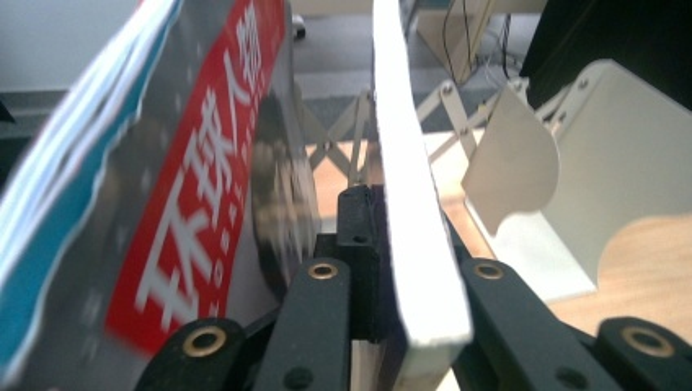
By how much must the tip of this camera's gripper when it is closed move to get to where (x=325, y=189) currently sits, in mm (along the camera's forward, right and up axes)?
(295, -33, 13)

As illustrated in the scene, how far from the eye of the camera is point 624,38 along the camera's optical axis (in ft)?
4.25

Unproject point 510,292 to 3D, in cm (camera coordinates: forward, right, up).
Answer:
(6.7, 3.1, -1.9)

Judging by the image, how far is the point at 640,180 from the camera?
298 mm

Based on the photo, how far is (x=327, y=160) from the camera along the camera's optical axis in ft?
1.44

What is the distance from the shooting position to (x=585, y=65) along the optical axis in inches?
54.53

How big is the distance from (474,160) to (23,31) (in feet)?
5.16

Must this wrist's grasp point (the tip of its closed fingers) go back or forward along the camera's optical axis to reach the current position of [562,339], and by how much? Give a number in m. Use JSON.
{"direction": "back", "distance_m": 0.057}

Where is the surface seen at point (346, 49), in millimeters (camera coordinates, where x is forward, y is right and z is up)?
(1882, 9, 777)

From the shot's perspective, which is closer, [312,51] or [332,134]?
[332,134]

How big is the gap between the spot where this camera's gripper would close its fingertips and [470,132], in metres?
0.27

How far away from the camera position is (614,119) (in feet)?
1.04

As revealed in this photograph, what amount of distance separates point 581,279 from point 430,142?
0.24m

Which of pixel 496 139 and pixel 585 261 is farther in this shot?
pixel 585 261

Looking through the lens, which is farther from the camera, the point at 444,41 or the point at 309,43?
the point at 309,43

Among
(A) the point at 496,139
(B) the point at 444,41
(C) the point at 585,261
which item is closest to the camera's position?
(A) the point at 496,139

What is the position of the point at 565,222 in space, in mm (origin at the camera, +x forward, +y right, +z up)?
(377, 237, -30)

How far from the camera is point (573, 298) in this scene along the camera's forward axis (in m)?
0.34

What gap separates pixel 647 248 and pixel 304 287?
1.581 feet

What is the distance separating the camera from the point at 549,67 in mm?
1391

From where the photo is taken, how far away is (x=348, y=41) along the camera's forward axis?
76.16 inches

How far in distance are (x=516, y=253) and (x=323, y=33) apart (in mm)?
1896

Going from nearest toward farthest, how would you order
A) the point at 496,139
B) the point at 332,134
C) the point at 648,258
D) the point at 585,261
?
the point at 332,134
the point at 496,139
the point at 585,261
the point at 648,258

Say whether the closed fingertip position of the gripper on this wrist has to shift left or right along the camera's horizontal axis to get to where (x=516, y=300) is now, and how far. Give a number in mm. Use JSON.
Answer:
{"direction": "right", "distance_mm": 21}

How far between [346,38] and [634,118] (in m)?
1.86

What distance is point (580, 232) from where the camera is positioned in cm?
36.1

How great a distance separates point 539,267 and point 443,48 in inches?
66.91
